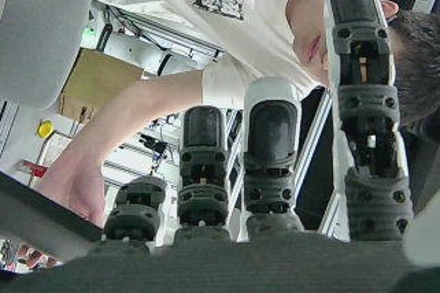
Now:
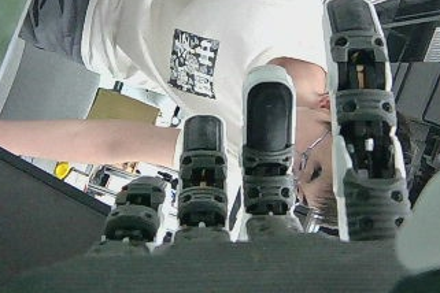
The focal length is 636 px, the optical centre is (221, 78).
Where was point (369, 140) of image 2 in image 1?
moved
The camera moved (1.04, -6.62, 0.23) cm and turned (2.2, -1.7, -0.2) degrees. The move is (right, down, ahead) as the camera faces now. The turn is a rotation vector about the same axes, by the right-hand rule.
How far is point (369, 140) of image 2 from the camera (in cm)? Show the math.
Match in image 1: it moved, so can't triangulate
Depth by eye ~ 19.1 cm
